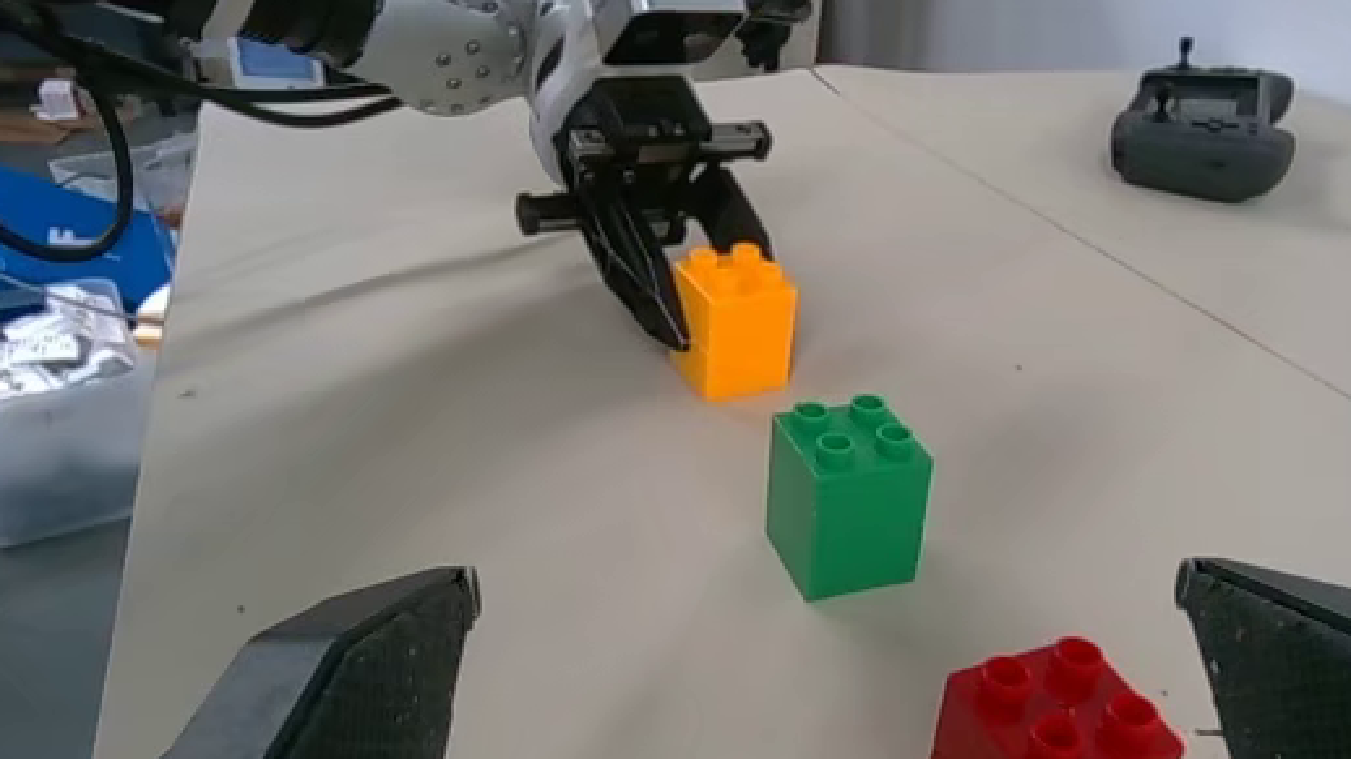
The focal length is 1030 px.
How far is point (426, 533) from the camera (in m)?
0.274
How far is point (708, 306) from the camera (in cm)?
32.2
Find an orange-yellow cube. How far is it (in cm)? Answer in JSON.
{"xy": [739, 296], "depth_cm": 32.6}
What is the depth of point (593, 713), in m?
0.224
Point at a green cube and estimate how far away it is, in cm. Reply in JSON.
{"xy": [848, 476], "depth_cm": 24.3}
